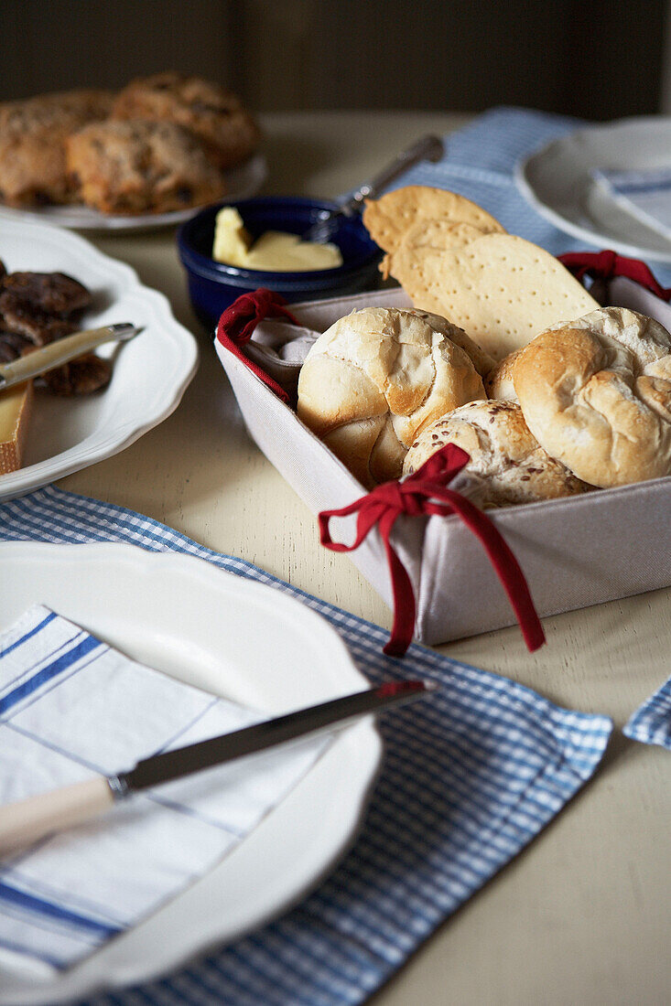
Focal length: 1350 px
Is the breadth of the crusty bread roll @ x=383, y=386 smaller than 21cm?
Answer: Yes
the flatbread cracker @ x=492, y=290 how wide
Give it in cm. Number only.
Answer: 6.4
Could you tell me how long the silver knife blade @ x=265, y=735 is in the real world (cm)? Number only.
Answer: 13.7
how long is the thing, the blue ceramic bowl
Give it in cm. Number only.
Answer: 12.3
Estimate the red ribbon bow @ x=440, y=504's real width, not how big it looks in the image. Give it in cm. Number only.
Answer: 9.5
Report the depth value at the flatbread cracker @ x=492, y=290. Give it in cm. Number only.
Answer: 75.3
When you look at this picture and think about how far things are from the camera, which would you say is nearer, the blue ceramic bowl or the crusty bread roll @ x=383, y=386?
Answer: crusty bread roll
